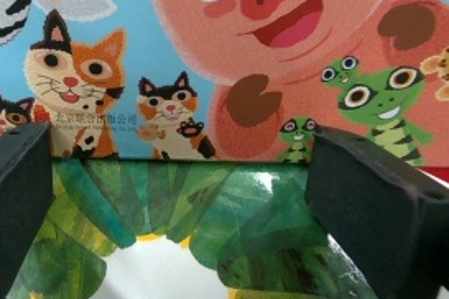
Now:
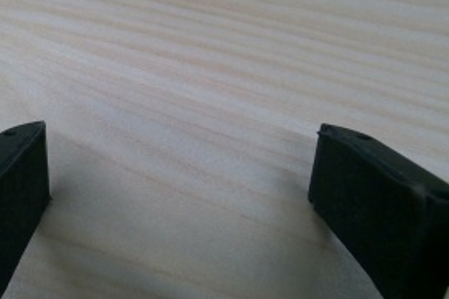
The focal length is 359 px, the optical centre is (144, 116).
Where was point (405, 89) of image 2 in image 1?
out of view
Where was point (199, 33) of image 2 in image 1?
out of view
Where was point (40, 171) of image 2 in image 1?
on the gripper
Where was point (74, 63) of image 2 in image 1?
out of view
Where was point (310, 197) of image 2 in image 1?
on the gripper
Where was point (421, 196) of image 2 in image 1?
on the gripper
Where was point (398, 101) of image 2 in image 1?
out of view
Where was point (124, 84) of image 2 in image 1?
out of view
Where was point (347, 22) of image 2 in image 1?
out of view
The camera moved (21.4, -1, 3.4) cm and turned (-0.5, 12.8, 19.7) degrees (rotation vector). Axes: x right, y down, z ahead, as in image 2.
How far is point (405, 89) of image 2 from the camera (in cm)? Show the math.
In image 1: out of view, so can't triangulate
Depth ≈ 12.1 cm
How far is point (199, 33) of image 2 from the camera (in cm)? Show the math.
In image 1: out of view, so can't triangulate
Depth ≈ 13.3 cm
